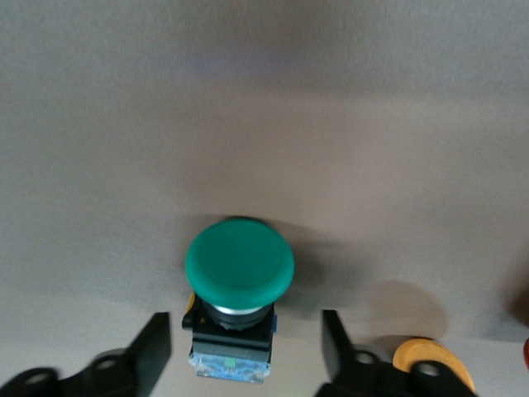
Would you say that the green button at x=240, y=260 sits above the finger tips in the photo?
Yes.
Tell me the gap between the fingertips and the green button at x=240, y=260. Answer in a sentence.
The Euclidean distance from the gripper fingertips to the green button at x=240, y=260 is 2.6 inches.
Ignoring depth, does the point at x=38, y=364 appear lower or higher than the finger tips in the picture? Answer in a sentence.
The point at x=38, y=364 is lower in the picture.
